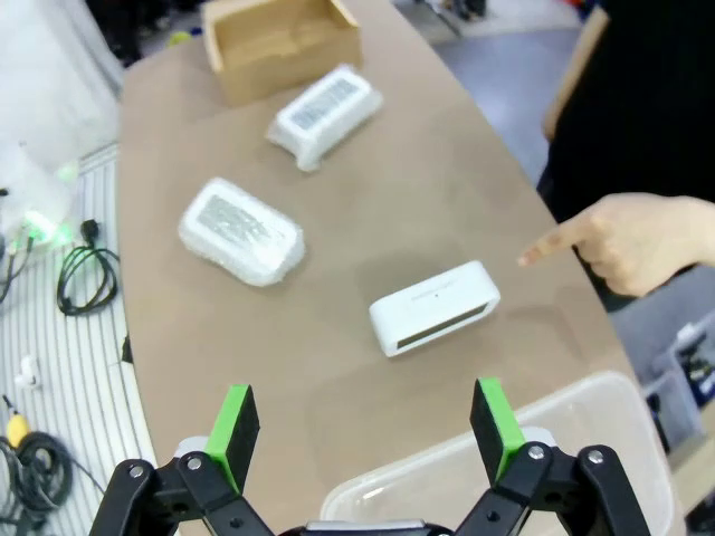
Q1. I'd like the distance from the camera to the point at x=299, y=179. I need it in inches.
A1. 22.2 in

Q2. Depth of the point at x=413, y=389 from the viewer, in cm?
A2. 44.7 cm

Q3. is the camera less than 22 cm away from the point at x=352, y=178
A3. No

